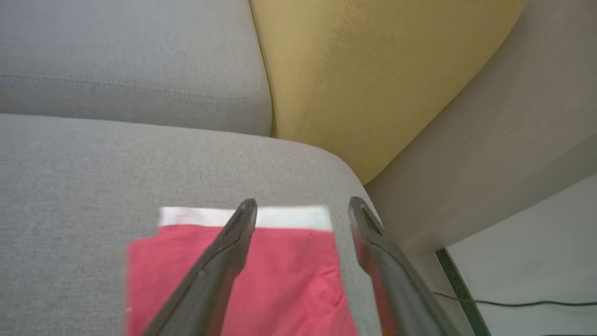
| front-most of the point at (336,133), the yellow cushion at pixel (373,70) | The yellow cushion at pixel (373,70) |
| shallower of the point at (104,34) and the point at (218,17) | The point at (104,34) |
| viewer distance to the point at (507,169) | 37.4 centimeters |
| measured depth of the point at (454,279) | 68.3 centimeters |
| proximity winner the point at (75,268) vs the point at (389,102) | The point at (75,268) |
